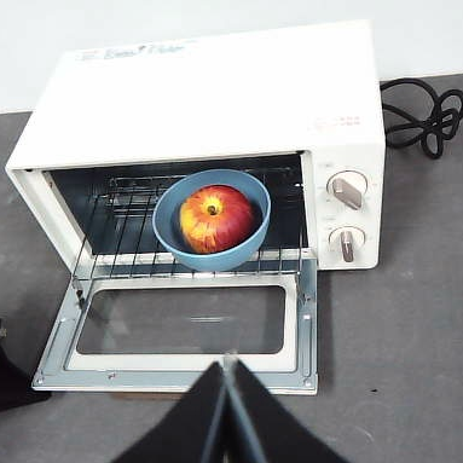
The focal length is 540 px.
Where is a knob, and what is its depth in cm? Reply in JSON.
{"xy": [347, 185], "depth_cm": 50.1}
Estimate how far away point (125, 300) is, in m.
0.664
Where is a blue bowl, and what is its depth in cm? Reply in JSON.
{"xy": [248, 185], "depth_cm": 56.6}
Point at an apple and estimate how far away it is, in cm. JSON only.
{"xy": [215, 215], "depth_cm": 53.7}
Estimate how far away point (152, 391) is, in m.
0.543
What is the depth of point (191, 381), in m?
0.540
